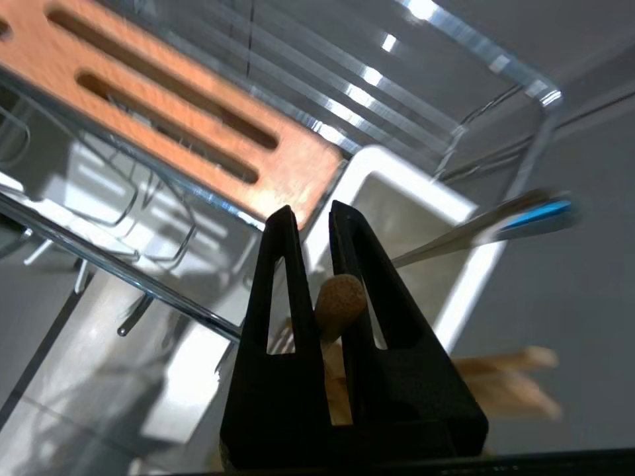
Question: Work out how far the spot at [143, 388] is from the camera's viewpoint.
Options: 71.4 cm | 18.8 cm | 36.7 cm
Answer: 71.4 cm

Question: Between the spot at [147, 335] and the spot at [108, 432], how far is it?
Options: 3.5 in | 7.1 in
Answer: 7.1 in

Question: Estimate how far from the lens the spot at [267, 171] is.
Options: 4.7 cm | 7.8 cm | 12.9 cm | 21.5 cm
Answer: 21.5 cm

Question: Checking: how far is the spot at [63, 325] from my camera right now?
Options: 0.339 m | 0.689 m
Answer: 0.689 m

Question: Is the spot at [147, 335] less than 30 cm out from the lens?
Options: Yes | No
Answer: No

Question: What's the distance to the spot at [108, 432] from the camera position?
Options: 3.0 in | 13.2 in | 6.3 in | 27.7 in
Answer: 27.7 in

